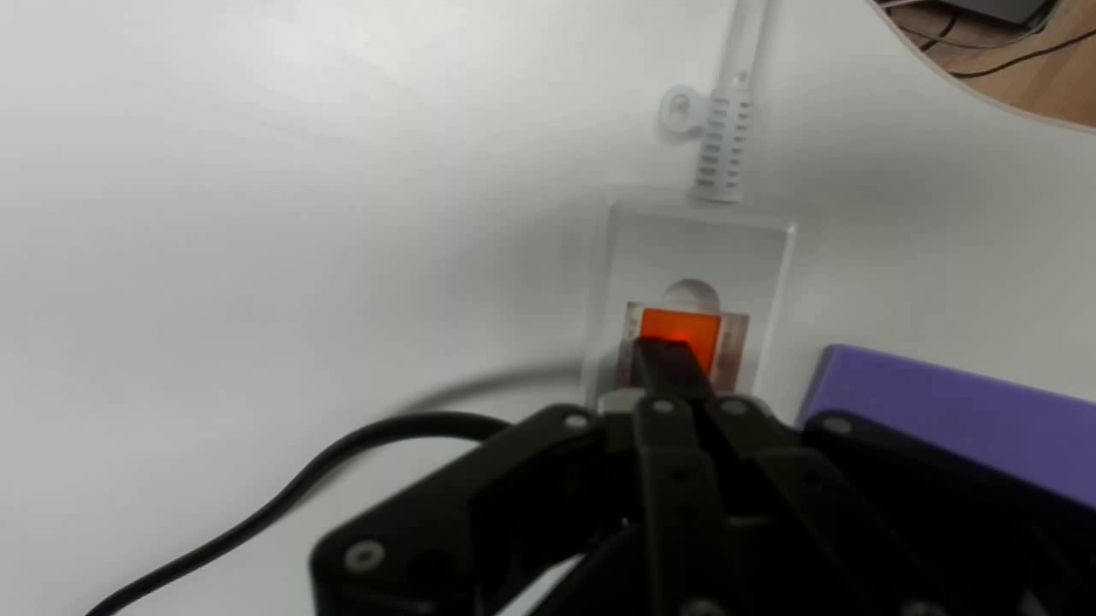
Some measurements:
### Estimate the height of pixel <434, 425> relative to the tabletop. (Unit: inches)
2.0 inches

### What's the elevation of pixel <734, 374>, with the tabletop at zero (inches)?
1.5 inches

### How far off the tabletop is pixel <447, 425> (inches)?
2.0 inches

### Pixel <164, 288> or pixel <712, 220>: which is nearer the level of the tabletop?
pixel <164, 288>

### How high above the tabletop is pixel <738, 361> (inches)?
1.5 inches

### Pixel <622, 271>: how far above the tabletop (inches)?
1.5 inches

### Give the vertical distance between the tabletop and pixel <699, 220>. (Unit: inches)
1.5 inches

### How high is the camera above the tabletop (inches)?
7.9 inches

